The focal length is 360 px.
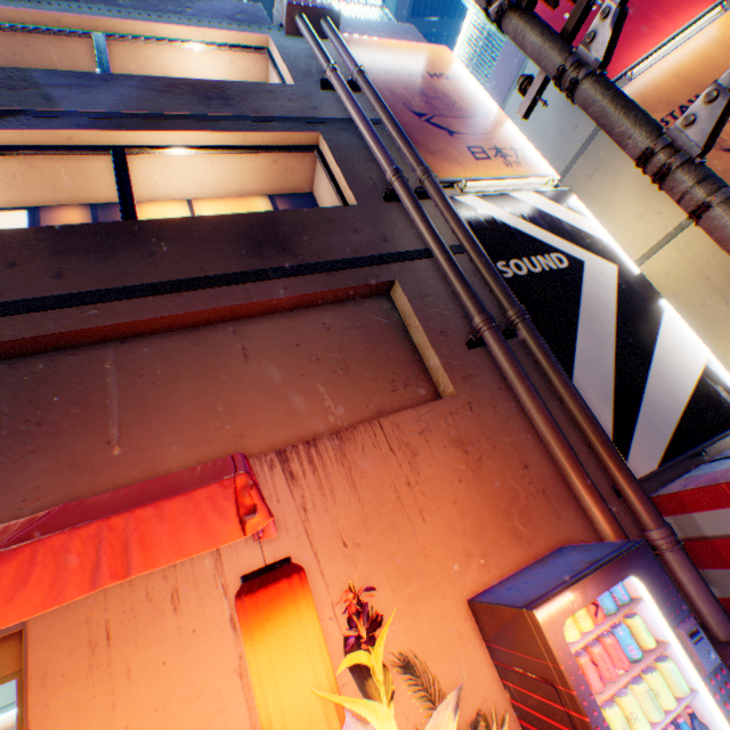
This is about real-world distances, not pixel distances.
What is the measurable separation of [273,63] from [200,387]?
6.63 m

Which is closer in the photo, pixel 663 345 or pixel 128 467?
pixel 128 467

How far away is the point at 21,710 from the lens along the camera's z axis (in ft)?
7.52

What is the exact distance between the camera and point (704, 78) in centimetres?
734

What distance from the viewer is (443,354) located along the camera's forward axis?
4.18m

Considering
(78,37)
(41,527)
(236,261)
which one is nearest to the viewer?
(41,527)

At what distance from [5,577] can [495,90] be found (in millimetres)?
13803

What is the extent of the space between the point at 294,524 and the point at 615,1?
4216 mm

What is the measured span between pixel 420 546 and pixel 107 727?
232 cm

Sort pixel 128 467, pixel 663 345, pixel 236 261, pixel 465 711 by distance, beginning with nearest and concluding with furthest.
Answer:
pixel 465 711 < pixel 128 467 < pixel 236 261 < pixel 663 345

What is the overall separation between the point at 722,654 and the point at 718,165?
27.3ft

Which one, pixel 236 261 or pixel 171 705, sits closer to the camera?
pixel 171 705

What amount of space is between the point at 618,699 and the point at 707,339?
7.85m

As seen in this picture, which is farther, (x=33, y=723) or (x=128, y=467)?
(x=128, y=467)

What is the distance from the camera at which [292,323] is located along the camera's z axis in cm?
425

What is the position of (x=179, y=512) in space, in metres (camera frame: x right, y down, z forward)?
(-1.01, 0.81, 2.00)

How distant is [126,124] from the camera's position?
4.80m

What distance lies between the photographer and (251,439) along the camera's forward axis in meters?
3.51

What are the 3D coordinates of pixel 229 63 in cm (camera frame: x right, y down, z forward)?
(-258, -577, 698)

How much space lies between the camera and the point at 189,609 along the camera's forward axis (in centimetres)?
257

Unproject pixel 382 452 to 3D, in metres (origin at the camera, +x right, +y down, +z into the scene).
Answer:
(0.17, 0.82, 3.45)

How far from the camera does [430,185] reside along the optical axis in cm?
515

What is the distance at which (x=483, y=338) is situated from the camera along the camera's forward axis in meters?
4.11
